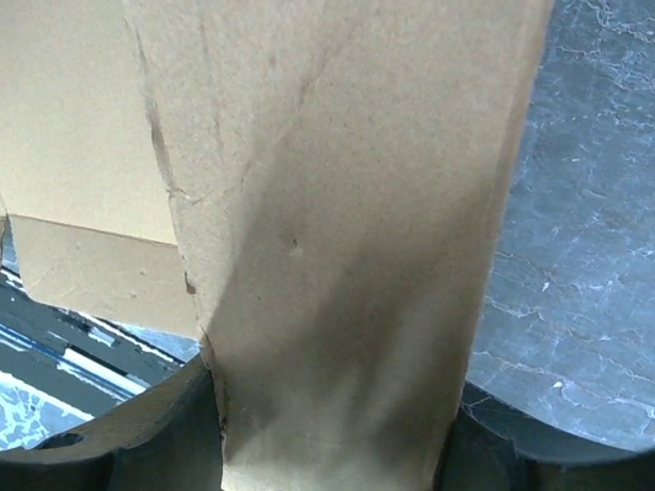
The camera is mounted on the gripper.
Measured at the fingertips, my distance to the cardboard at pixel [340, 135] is 3.2 inches.
